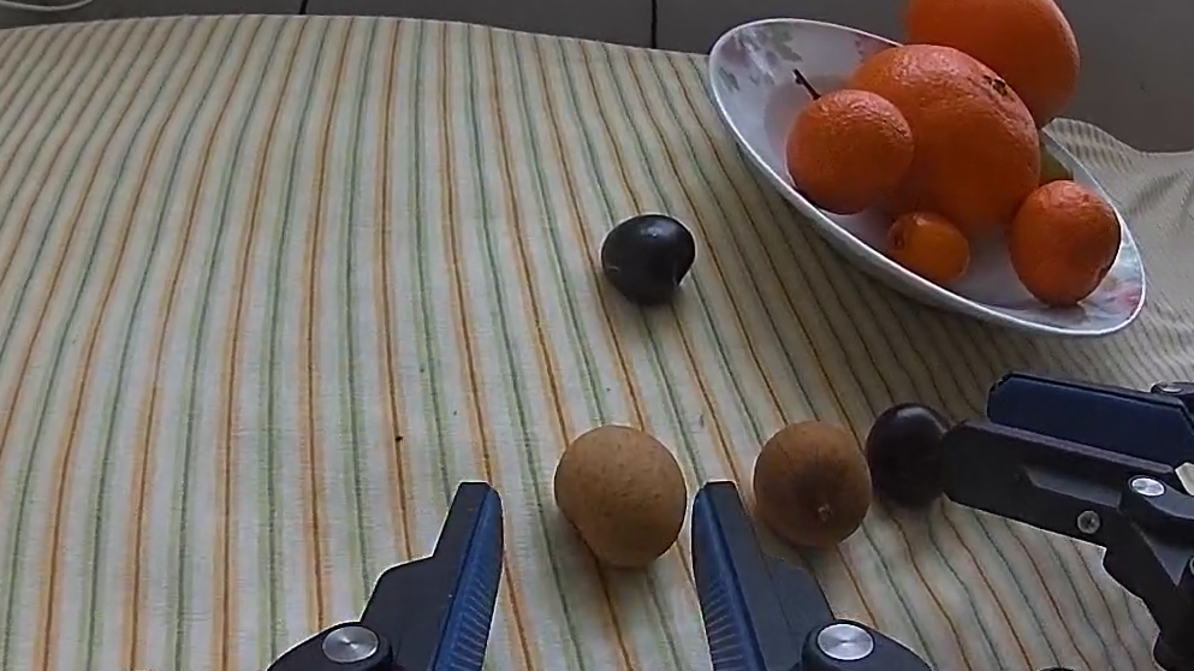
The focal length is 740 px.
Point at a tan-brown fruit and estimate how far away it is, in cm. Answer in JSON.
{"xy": [615, 482], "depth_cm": 13.4}
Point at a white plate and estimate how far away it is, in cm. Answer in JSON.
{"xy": [748, 70], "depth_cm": 25.3}
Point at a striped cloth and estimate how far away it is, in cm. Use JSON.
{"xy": [120, 342], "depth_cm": 14.9}
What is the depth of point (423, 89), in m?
0.241
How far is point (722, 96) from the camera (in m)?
0.219
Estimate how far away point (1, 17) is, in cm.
29.7
